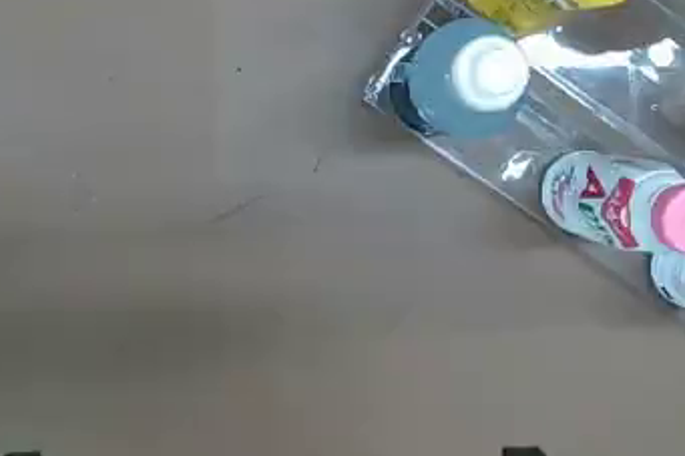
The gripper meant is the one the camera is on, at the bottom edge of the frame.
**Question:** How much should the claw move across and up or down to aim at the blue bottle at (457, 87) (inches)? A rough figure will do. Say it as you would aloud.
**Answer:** Right: three inches / up: three inches

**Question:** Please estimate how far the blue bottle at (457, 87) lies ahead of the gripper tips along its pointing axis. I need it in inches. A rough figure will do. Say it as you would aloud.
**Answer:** Ten inches

